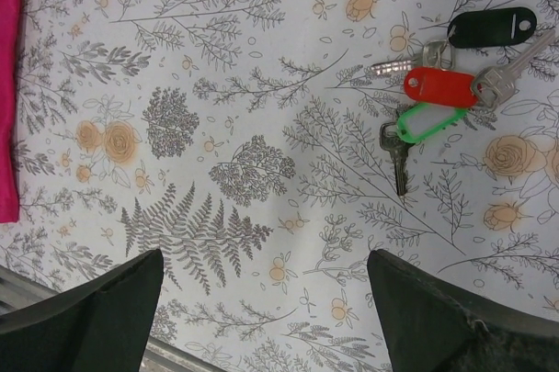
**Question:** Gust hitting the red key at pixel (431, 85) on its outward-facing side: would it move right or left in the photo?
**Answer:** left

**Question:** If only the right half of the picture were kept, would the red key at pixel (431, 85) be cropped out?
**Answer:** no

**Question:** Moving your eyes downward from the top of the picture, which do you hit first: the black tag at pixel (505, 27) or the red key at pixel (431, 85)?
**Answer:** the black tag

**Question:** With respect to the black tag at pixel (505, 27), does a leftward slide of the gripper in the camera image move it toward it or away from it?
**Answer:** away from it

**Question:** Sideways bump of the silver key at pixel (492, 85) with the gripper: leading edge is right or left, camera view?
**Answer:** right

